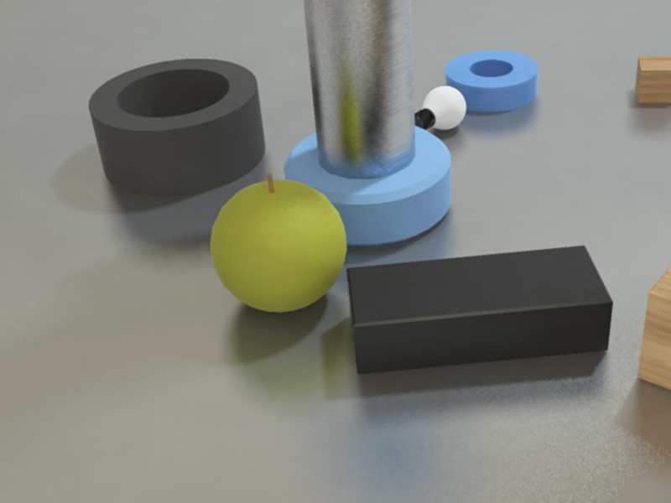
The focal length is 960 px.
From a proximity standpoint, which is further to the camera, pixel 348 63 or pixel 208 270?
pixel 208 270

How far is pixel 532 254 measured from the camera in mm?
485

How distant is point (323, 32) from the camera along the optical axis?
0.511m

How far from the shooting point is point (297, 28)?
0.854 m

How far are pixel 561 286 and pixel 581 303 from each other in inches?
0.60

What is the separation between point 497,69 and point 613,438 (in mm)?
374

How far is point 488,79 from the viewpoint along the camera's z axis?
0.692m

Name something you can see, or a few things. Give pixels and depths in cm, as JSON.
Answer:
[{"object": "bulb", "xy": [441, 109], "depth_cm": 65.2}, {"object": "block", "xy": [477, 309], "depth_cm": 45.1}]

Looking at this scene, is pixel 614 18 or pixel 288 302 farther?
pixel 614 18

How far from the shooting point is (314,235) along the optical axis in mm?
477

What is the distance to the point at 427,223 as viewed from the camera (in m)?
0.560

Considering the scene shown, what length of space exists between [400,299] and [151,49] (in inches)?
18.49

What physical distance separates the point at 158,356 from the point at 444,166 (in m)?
0.200

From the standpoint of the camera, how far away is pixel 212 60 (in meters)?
0.683

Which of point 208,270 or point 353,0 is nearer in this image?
point 353,0

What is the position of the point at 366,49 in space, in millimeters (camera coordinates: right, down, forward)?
(16, -107, 509)

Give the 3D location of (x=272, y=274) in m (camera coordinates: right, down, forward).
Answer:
(-0.031, 0.011, 0.474)

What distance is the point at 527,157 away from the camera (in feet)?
2.073
